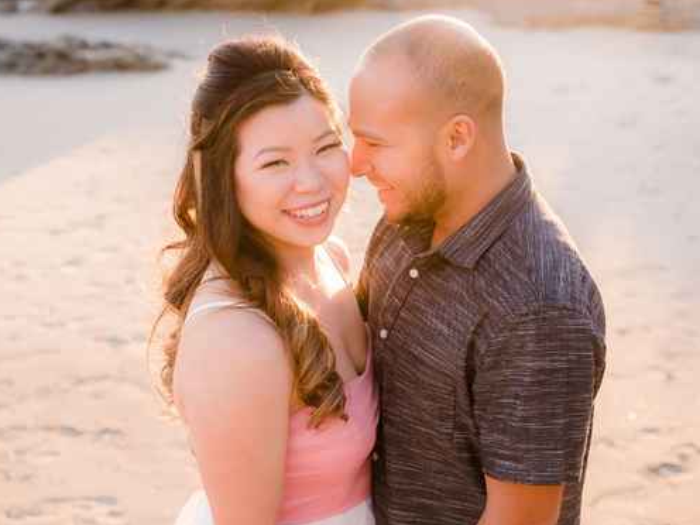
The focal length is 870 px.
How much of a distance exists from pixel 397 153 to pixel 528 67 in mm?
9906

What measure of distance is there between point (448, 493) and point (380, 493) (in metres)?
0.24

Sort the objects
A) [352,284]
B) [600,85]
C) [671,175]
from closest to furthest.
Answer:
[352,284] → [671,175] → [600,85]

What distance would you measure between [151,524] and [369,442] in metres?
2.06

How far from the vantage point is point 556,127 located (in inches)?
366

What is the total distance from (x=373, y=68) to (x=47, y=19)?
49.1ft

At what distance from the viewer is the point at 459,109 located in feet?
6.98

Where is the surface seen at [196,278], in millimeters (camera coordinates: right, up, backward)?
(-389, -41, -2205)

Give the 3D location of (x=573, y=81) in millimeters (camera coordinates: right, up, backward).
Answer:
(2785, 2259, -10886)

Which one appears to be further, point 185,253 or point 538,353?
point 185,253

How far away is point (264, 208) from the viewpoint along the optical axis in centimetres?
222

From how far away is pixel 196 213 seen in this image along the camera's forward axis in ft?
7.46

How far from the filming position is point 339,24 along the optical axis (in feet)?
47.7

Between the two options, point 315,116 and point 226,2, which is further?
point 226,2

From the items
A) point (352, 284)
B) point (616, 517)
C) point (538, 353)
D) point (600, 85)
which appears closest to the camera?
point (538, 353)

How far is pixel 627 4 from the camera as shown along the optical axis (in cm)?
1442

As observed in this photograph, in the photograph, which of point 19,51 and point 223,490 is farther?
point 19,51

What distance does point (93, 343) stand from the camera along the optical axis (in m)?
5.48

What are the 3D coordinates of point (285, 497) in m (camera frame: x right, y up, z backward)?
(-0.16, -0.60, -2.23)

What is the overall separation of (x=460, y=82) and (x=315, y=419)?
89cm

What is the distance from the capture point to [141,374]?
5.17 meters

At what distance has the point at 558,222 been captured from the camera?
2.13 metres

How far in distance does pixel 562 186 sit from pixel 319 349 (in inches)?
239
